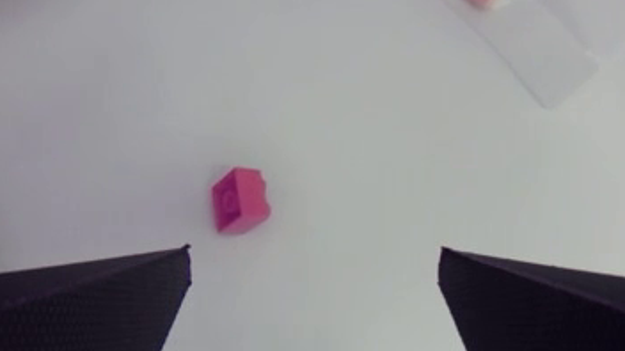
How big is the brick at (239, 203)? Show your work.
True span ≈ 3.7 cm
Edges: (232, 169), (245, 230)
Apparent span = √((245 − 232)² + (230 − 169)²) = 62 px
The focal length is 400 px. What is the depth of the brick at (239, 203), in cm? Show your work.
Depth = focal length × true span ÷ apparent span = 400 × 3.7 ÷ 62 = 23.9 cm
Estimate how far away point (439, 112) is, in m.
0.312
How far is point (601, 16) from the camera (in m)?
0.322
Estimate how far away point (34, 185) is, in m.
0.247
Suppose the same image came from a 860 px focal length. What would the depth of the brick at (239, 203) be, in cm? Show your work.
Depth = focal length × true span ÷ apparent span = 860 × 3.7 ÷ 62 = 51.3 cm
